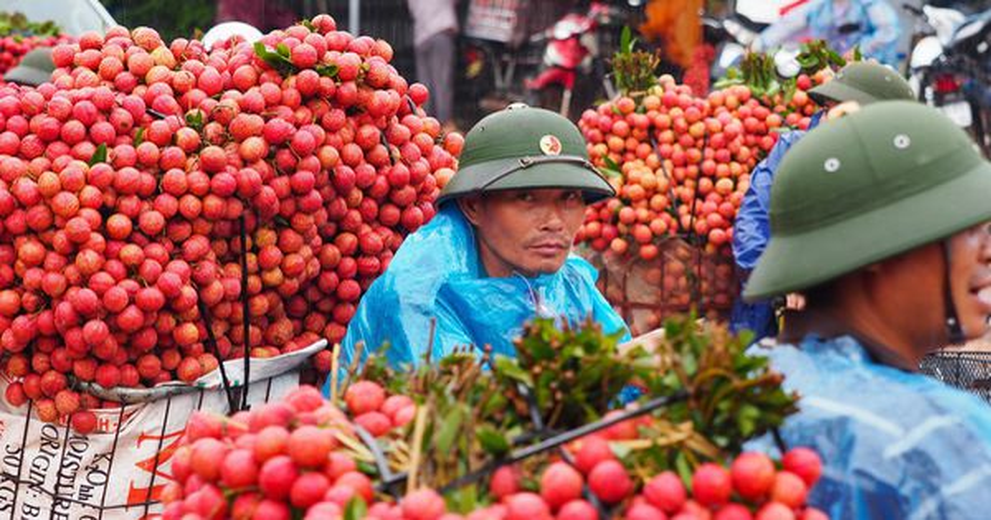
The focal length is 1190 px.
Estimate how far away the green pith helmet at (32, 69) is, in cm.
571.5
